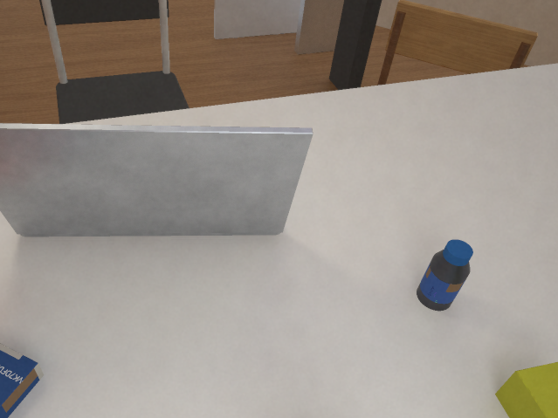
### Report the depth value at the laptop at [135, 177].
Maybe 544mm.

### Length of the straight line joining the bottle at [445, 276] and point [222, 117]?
Around 490mm.

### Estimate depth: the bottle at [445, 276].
It's 588mm away.

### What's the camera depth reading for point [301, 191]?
The depth is 769mm.

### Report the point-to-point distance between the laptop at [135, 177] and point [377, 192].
About 395mm apart.

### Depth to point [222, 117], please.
It's 894mm away.

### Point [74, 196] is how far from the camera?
Maybe 568mm.

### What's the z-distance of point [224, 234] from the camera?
About 680mm from the camera.

